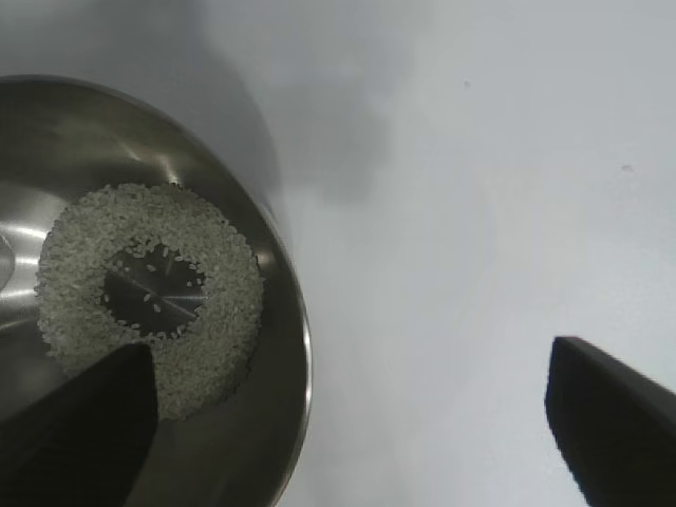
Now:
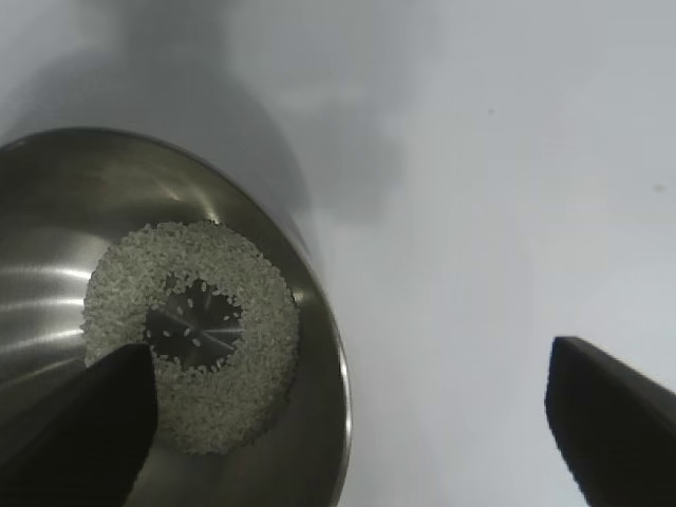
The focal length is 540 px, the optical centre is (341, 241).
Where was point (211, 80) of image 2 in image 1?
[179, 37]
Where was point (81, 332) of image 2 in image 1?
[35, 293]
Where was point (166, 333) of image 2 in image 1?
[125, 298]
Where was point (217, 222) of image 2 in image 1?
[181, 185]
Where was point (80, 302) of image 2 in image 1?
[35, 263]
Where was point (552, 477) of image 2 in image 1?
[505, 449]
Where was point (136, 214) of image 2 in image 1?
[96, 174]
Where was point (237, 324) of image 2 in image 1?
[199, 291]
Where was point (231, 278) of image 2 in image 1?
[195, 244]
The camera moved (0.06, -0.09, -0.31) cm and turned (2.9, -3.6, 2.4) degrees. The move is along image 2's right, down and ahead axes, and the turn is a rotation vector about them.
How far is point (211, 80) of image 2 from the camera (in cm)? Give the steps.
In image 1: (179, 37)
Lens distortion: small
Without the rotation = (179, 37) rotated by (-2.9, 3.6, -2.4) degrees = (210, 77)
Disparity in y = 77 - 80 = -3 px, too small to triangulate
Estimated depth ~ 30.1 cm
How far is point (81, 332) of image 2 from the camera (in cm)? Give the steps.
In image 1: (35, 293)
Lens distortion: small
Without the rotation = (35, 293) rotated by (-2.9, 3.6, -2.4) degrees = (79, 330)
Disparity in x = 79 - 81 = -2 px, too small to triangulate
Estimated depth ~ 29.9 cm
